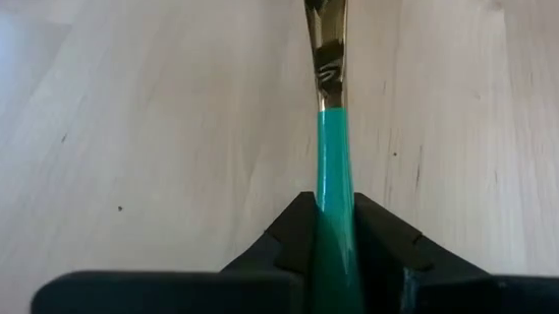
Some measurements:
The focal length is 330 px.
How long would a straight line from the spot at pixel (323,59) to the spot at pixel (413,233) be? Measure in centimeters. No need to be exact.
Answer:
Somewhere around 7cm.
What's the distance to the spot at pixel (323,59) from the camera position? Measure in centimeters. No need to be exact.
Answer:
Approximately 12cm.
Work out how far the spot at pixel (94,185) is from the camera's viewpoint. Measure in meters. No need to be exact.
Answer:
It's about 0.11m away.
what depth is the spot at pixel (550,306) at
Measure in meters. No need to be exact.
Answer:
About 0.03m.
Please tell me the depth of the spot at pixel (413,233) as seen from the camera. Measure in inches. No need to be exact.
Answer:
3in or so.
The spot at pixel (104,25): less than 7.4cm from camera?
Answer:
No
